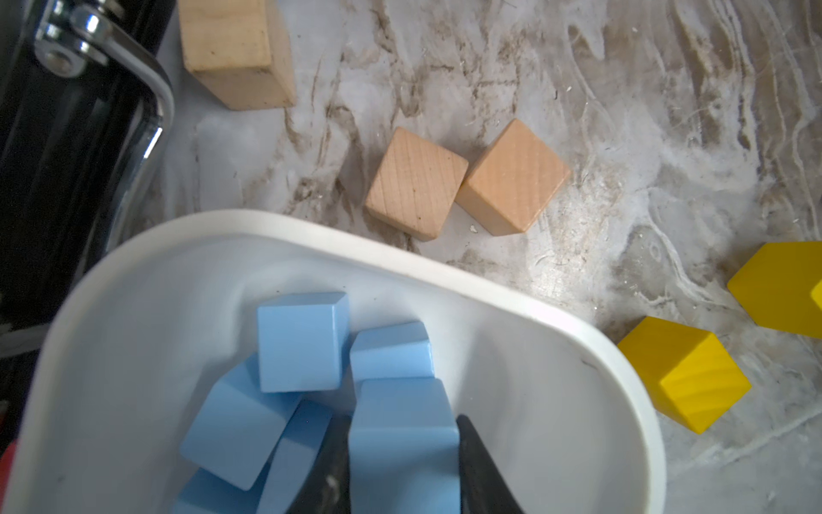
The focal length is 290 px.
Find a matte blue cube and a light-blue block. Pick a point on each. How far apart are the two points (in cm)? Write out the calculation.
Matte blue cube: at (241, 420), depth ≈ 10.3 cm
Light-blue block: at (403, 436), depth ≈ 8.0 cm
Offset across the image ≈ 5.9 cm
Depth offset = 10.3 − 8.0 = 2.3 cm
Total distance = √(offset across the image² + depth offset²) = √(5.9² + 2.3²) = 6.3 cm
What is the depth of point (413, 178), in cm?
10.5
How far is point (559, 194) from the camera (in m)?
0.138
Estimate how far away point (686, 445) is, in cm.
14.9
